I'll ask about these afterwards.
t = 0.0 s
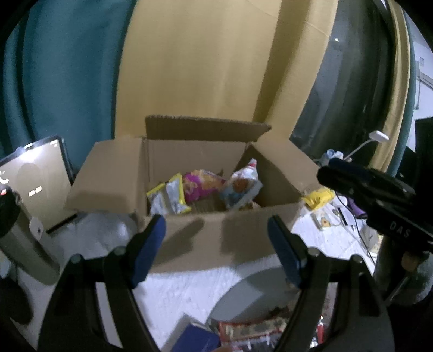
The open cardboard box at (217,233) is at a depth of 0.212 metres.
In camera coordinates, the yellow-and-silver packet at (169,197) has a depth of 0.291 metres.
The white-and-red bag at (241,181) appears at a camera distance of 0.325 metres.
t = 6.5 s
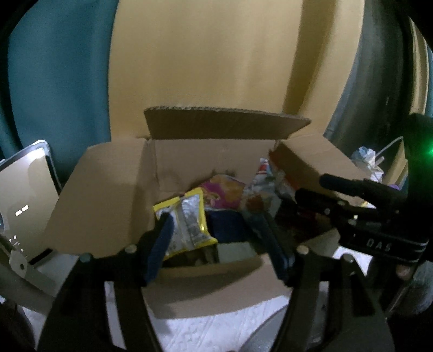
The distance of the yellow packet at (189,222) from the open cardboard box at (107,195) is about 0.109 metres.
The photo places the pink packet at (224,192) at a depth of 0.299 metres.
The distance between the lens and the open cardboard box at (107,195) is 0.152 metres.
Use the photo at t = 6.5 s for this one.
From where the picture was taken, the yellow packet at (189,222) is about 0.212 metres away.
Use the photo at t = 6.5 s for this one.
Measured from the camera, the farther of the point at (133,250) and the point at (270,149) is the point at (270,149).
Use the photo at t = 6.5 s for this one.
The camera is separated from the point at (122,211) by 0.139 metres.
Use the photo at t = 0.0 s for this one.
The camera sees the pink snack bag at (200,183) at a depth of 0.382 metres.
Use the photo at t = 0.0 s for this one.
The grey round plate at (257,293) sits 0.231 metres from the camera.
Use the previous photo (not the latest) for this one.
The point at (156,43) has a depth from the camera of 0.212 metres.
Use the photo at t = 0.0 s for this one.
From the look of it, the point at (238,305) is 0.210 metres from the camera.
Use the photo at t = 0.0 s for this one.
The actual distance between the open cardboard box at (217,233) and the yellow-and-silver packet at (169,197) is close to 0.122 metres.
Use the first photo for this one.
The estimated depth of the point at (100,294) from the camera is 0.163 metres.
